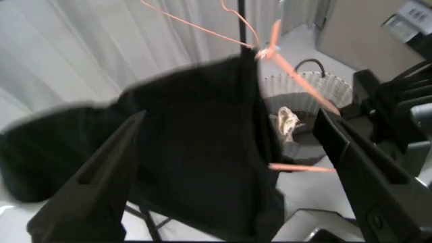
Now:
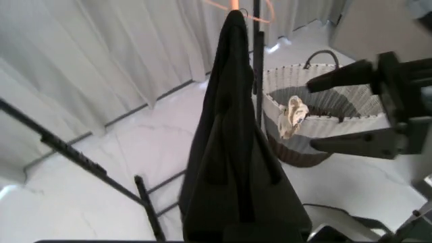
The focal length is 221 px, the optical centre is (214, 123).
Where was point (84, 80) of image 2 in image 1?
[76, 96]
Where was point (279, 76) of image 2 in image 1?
[269, 85]
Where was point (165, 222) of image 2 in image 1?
[165, 233]
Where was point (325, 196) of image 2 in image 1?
[319, 198]
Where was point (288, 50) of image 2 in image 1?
[278, 55]
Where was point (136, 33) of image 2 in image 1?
[126, 47]
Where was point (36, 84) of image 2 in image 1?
[27, 103]
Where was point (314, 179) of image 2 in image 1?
[308, 182]
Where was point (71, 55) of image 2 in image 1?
[61, 72]
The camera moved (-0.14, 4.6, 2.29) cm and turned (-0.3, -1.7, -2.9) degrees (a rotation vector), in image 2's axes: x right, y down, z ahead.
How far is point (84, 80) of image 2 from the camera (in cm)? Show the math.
Same point in image 1: (76, 96)
Lens distortion: small
Corrected for the turn = (76, 96) rotated by (0.3, 1.7, 2.9) degrees = (86, 89)
Disparity in y = 89 - 80 = 9 px, too small to triangulate
Depth by eye ≈ 128.6 cm
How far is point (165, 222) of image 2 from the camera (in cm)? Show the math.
Same point in image 1: (165, 233)
Lens distortion: small
Corrected for the turn = (165, 233) rotated by (0.3, 1.7, 2.9) degrees = (167, 228)
Disparity in y = 228 - 222 = 6 px, too small to triangulate
Depth by eye ≈ 113.6 cm
